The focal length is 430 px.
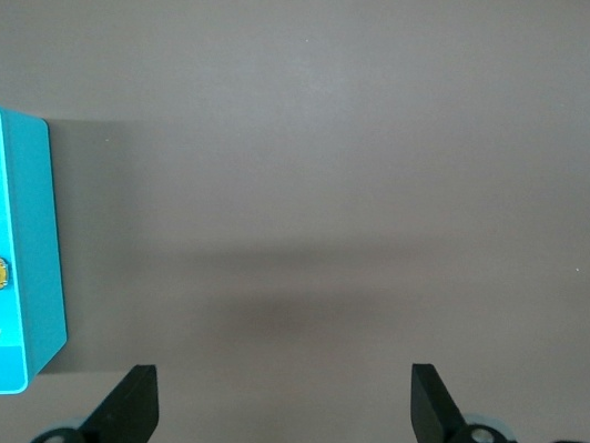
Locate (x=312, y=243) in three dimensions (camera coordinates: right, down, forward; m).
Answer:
(0.023, 0.029, 0.573)

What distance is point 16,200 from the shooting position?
476 millimetres

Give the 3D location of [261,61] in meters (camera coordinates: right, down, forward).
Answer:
(-0.042, -0.200, 0.535)

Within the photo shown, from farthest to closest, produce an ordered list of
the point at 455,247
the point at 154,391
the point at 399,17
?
the point at 455,247, the point at 399,17, the point at 154,391

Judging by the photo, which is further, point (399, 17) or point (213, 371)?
point (213, 371)

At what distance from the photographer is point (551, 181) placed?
55.7 centimetres

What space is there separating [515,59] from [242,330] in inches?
19.92

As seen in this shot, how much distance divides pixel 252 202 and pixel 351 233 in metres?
0.136

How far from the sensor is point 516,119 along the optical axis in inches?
21.42

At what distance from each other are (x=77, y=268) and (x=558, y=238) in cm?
65.0

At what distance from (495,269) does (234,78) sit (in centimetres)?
42.9

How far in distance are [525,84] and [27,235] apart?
0.634 m

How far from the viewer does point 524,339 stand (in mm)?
594

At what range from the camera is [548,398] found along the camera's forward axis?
0.609 metres

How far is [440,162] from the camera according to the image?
554 millimetres

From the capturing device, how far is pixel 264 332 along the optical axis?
59.4 cm

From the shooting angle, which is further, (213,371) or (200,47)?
(213,371)

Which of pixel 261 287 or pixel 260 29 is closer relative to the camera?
pixel 260 29

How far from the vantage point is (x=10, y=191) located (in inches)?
18.38

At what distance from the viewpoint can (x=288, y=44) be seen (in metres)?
0.531

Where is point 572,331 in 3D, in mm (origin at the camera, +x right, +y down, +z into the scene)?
(393, 156, 592)

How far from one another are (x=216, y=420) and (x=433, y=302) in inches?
13.60

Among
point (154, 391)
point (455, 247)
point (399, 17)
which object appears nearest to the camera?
point (154, 391)
